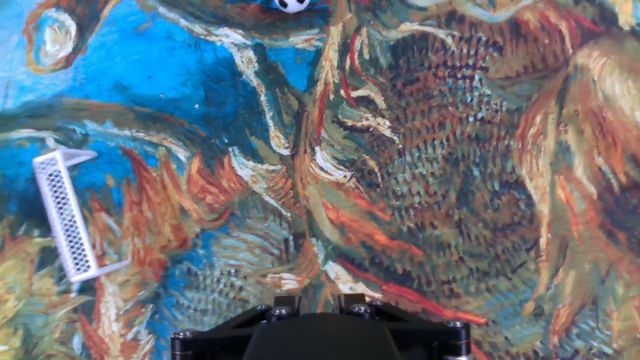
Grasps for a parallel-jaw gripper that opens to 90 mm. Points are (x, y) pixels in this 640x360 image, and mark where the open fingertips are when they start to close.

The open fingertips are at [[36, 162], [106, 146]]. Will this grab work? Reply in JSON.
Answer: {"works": false, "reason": "off_balance"}

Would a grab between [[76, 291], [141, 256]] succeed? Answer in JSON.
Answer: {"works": false, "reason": "off_balance"}

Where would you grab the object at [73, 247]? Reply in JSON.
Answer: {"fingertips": [[43, 221], [114, 210]]}

